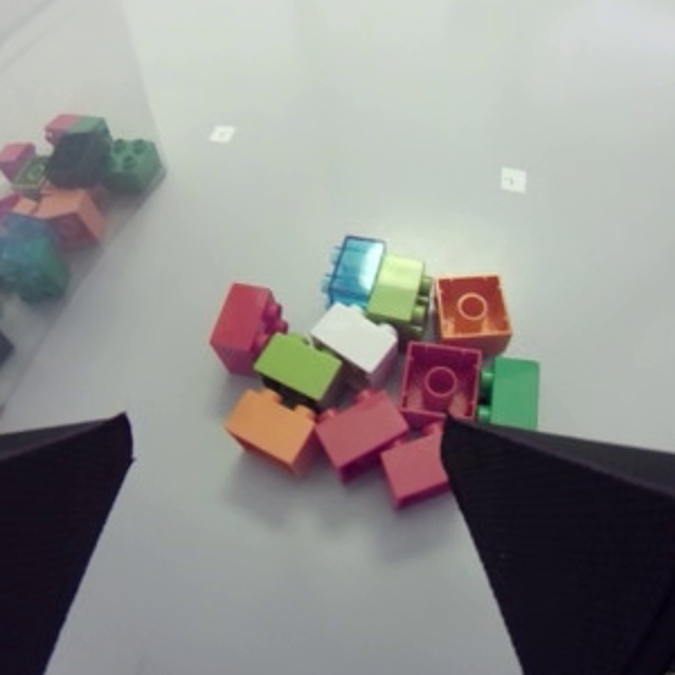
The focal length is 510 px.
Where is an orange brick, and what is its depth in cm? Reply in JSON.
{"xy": [268, 426], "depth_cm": 19.4}
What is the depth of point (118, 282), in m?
0.288
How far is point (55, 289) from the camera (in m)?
0.273
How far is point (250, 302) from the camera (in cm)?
22.5
